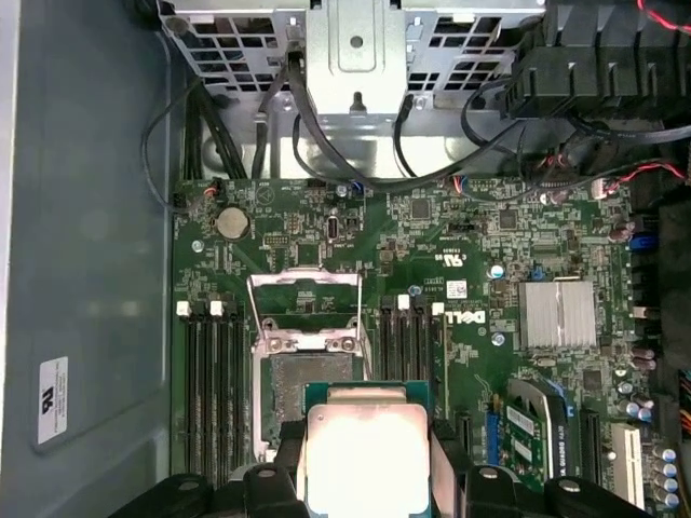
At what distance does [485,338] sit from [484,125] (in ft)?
0.486

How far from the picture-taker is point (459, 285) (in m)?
0.279

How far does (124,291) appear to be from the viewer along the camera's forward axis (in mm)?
221

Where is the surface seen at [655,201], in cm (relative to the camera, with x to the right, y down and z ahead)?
(19.4, -3.9, 26.3)

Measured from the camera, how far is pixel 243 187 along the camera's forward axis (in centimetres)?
28.3

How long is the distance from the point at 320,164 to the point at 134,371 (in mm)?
174

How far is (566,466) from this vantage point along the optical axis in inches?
8.07

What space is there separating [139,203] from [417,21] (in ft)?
0.586

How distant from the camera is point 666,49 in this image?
0.705ft

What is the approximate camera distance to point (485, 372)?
276mm

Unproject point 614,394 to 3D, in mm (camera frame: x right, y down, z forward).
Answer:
(176, 85, 275)

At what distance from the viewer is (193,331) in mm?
271

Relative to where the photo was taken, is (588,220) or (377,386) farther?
(588,220)

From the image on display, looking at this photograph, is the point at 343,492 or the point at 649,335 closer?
the point at 343,492

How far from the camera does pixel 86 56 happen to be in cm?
18.6

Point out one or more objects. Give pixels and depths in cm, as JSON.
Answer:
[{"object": "socket", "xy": [308, 372], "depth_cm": 27.1}, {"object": "cpu", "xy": [366, 459], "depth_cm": 14.7}]

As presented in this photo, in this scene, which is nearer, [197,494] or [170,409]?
[197,494]

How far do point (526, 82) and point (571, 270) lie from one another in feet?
0.430
